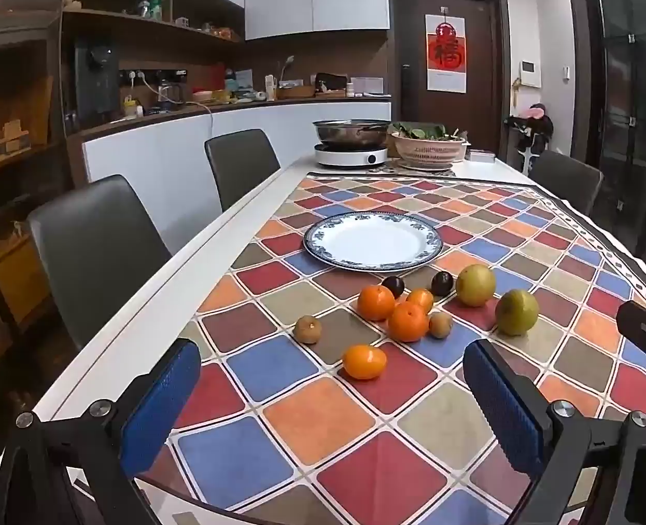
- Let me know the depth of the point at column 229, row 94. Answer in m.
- approx. 2.087 meters
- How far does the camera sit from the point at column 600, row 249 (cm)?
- approx. 44.4 centimeters
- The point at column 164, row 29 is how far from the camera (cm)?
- approx. 118.4 centimeters
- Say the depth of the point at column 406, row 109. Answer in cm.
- approx. 230.0 centimeters
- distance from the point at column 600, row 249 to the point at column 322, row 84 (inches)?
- approx. 83.9 inches
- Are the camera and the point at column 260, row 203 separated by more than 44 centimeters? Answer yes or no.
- yes
